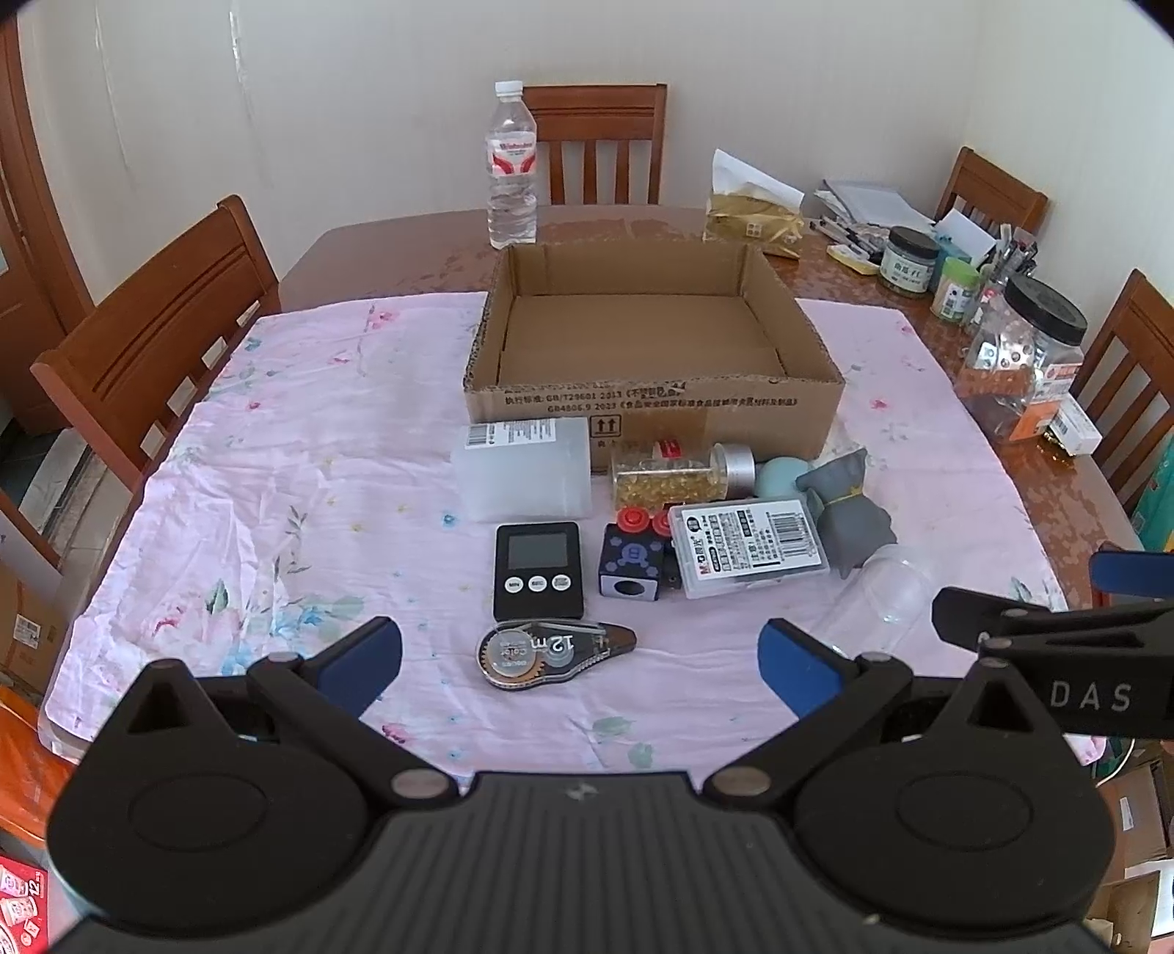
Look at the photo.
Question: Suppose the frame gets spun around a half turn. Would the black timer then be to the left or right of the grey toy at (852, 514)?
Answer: right

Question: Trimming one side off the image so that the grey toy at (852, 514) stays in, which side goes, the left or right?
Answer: left

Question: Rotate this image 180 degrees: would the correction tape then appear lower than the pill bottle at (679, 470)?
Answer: no

